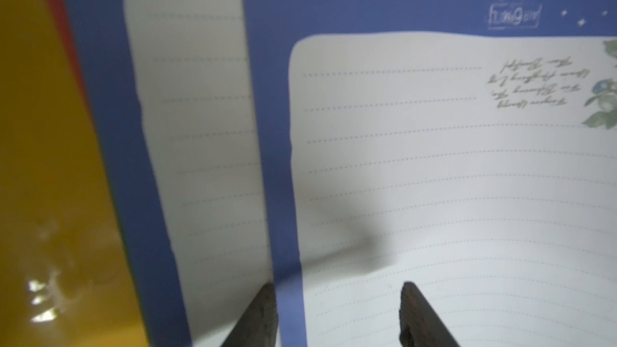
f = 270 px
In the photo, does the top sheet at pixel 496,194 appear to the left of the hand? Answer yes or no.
no
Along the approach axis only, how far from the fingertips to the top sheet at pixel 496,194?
20mm
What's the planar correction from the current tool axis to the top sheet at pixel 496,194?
right: 60mm and up: 25mm
